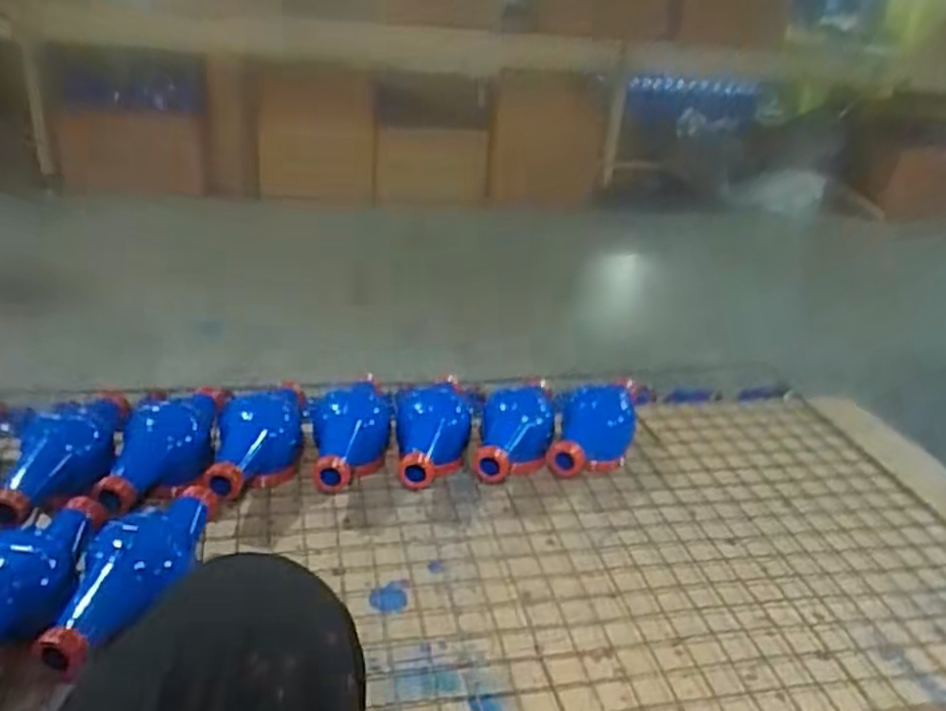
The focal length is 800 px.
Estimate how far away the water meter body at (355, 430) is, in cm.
99.8
